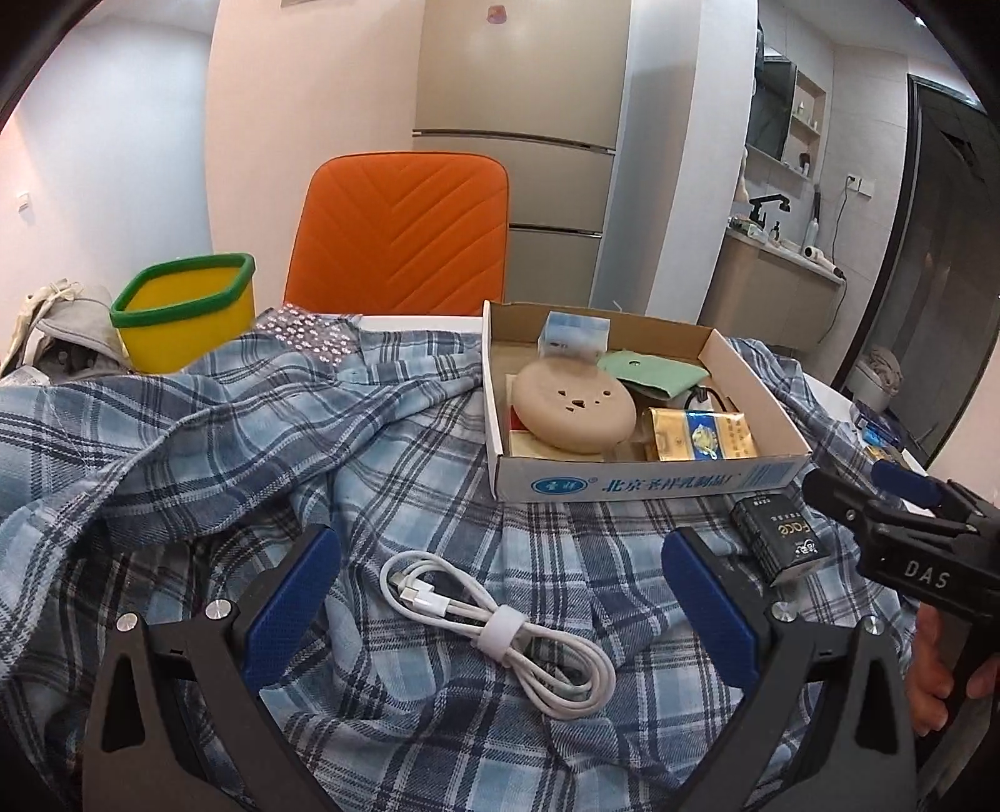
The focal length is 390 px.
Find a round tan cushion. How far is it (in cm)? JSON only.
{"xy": [570, 404], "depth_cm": 22.7}
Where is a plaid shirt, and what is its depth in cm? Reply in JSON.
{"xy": [175, 523], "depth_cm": 10.8}
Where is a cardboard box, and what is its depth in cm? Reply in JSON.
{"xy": [512, 328], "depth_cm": 33.9}
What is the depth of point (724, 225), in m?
1.001
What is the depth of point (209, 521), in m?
0.125
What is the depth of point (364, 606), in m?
0.156
